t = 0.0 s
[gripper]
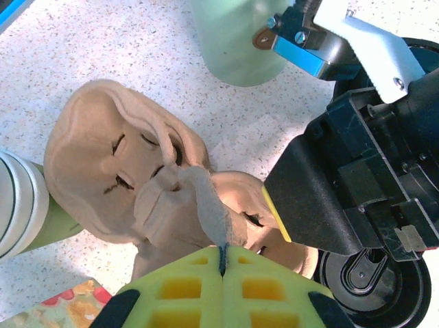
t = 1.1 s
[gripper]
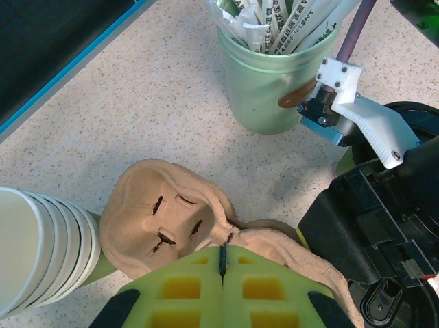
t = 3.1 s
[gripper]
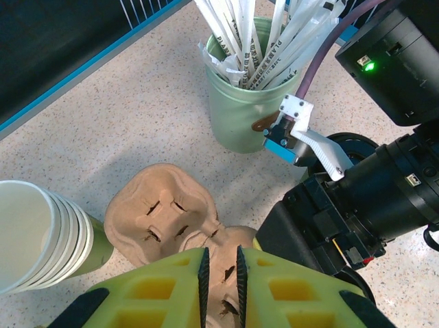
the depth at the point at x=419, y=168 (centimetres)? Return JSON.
{"answer_cm": 15.4}
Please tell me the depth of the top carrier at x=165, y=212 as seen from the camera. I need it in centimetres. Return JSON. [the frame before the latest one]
{"answer_cm": 27.7}
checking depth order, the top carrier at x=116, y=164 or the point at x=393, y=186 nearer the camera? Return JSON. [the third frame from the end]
{"answer": "point at x=393, y=186"}
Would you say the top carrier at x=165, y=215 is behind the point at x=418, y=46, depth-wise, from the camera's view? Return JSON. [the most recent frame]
{"answer": true}
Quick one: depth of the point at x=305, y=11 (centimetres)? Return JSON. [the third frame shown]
{"answer_cm": 24.6}
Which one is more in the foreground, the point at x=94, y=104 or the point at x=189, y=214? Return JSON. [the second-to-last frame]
{"answer": "point at x=189, y=214"}
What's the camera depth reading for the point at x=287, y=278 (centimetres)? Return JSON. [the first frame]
{"answer_cm": 6.8}
